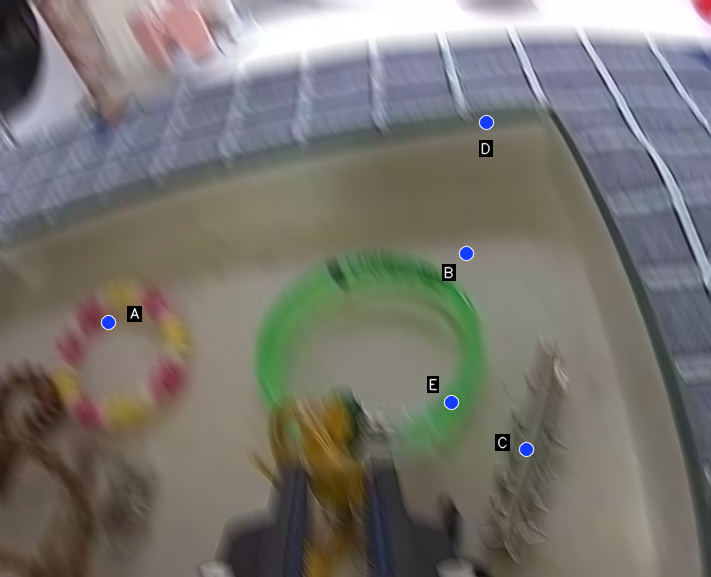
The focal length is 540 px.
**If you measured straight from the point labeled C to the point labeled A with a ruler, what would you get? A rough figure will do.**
About 181 mm.

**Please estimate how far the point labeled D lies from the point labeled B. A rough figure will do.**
They're about 55 mm apart.

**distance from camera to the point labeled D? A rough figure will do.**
The point labeled D sits about 207 mm away.

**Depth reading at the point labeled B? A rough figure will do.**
Close to 205 mm.

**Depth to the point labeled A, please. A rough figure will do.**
I'd estimate 222 mm.

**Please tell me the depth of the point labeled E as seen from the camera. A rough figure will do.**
The depth is 155 mm.

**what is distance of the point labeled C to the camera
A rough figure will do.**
Its depth is about 147 mm.

